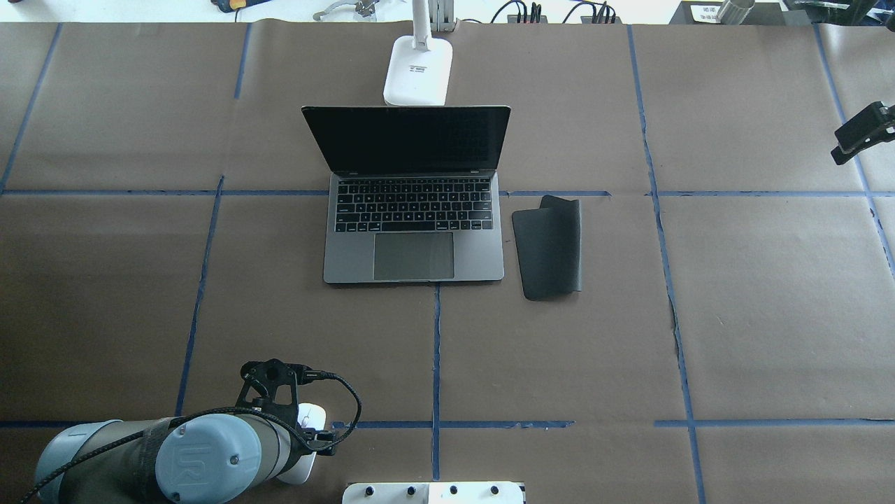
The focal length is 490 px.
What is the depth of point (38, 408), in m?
0.757
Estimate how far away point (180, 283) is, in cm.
82.8
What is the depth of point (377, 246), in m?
0.851
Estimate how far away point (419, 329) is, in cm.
80.6
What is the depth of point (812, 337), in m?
0.812
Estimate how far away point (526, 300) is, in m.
0.828
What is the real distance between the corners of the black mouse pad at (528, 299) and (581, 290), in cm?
9.0
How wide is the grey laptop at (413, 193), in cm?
31.0
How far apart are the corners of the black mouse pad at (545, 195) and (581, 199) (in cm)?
6.4
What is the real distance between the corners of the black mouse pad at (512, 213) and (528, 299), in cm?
16.3
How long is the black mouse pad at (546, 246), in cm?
19.3
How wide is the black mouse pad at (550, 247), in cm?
10.8
